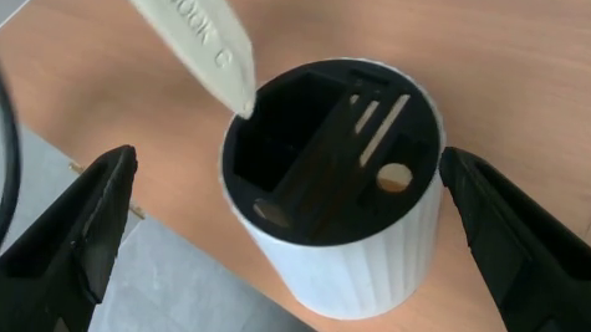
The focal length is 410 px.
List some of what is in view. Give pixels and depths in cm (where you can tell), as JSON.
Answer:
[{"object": "knife", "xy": [182, 13]}, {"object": "utensil holder", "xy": [362, 255], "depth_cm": 27.5}]

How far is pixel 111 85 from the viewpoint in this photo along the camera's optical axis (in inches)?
28.26

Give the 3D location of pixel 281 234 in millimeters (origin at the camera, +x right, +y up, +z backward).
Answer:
(-9, -45, -268)

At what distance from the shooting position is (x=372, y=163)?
276 millimetres

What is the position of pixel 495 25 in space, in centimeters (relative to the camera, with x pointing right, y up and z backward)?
(26.1, 18.4, -55.3)

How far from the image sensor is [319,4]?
66.3 cm

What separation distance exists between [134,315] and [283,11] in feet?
3.80

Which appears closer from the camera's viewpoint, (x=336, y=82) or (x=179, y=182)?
(x=336, y=82)

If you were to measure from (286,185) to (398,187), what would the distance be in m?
0.07

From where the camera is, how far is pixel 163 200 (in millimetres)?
553

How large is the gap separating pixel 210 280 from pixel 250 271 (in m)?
0.98

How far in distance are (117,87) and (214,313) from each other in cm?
89.0

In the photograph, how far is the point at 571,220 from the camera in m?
0.41

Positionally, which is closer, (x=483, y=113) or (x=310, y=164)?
(x=310, y=164)

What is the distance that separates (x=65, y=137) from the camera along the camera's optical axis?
68.4 cm

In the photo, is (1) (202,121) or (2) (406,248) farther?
(1) (202,121)

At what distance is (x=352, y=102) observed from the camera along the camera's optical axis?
0.30m

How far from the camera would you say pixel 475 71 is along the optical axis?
52.5 cm
